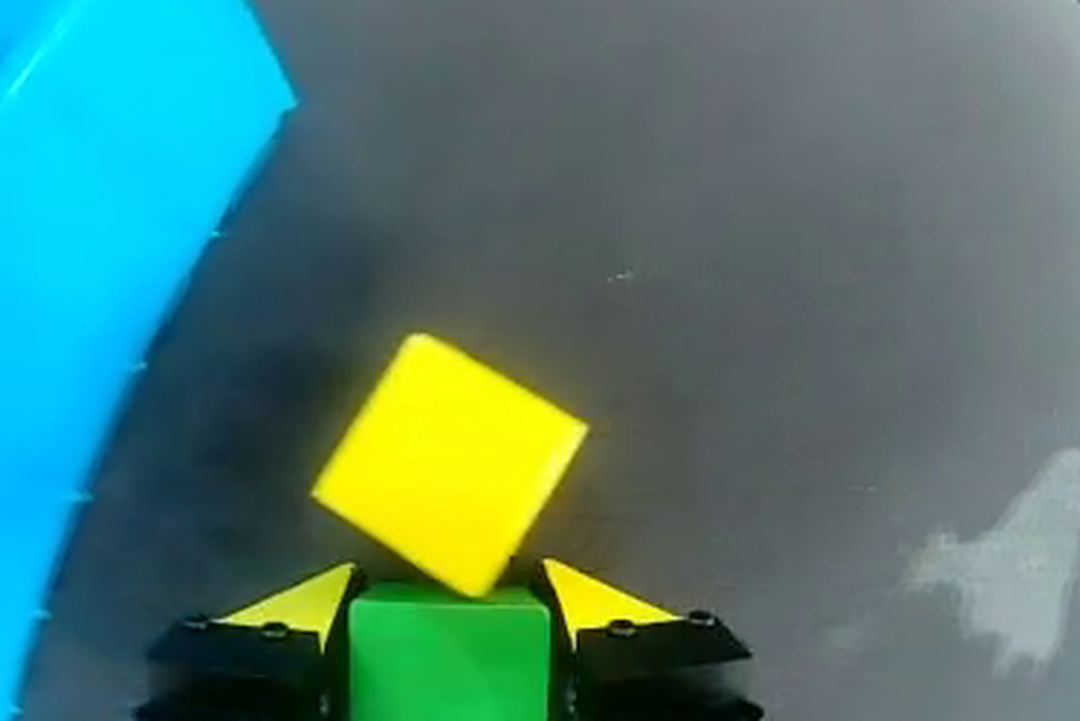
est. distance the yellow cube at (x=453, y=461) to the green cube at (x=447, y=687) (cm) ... 3.7
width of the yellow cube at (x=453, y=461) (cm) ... 2.9
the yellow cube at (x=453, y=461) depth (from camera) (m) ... 0.085
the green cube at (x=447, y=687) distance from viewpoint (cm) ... 8.6
